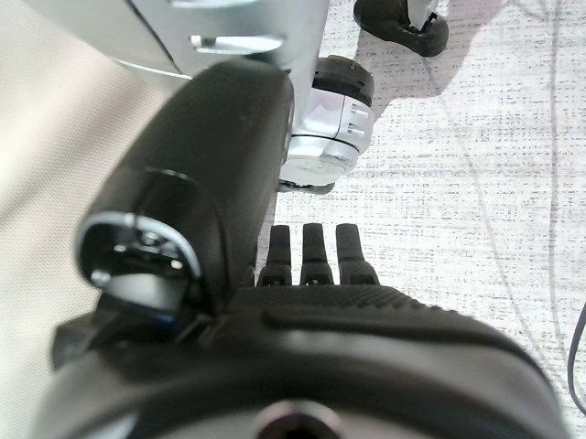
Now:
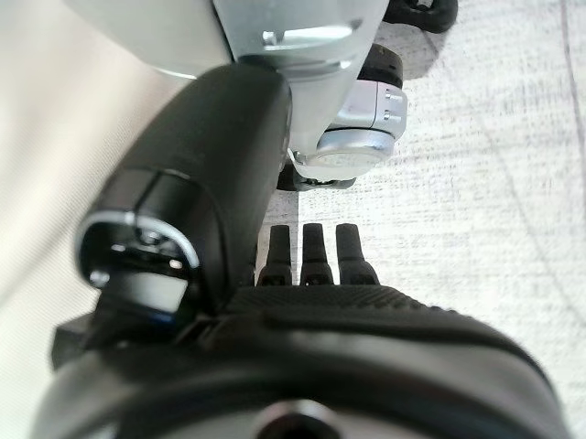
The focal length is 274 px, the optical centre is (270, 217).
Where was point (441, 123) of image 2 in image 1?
[420, 143]
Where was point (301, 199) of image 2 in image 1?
[279, 200]
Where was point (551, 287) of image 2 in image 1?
[507, 310]
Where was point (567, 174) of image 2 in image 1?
[532, 204]
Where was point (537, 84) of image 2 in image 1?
[514, 116]
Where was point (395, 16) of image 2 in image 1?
[387, 34]
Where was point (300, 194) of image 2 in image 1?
[279, 195]
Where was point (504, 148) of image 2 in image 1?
[475, 173]
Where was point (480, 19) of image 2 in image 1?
[468, 47]
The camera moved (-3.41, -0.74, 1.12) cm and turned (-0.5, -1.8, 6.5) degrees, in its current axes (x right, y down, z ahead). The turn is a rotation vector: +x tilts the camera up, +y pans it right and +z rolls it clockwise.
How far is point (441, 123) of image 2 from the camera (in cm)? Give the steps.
In image 1: (420, 143)
Lens distortion: small
Without the rotation = (420, 143) rotated by (0.5, 1.8, -6.5) degrees = (422, 122)
Shift in x = 422 - 441 = -19 px
Pixels from centre = 422 - 270 = 152 px
Depth = (focal length × move right - pixels from centre × move ahead) / shift = (274 × (-3.41) - 152 × 1.12) / (-19) = (-934.34 - 170.24) / (-19) = -1104.58 / (-19) = 58.1 cm
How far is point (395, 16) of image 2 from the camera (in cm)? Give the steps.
In image 1: (387, 34)
Lens distortion: small
Without the rotation = (387, 34) rotated by (0.5, 1.8, -6.5) degrees = (376, 15)
Shift in x = 376 - 395 = -19 px
Pixels from centre = 376 - 270 = 106 px
Depth = (focal length × move right - pixels from centre × move ahead) / shift = (274 × (-3.41) - 106 × 1.12) / (-19) = (-934.34 - 118.72) / (-19) = -1053.06 / (-19) = 55.4 cm
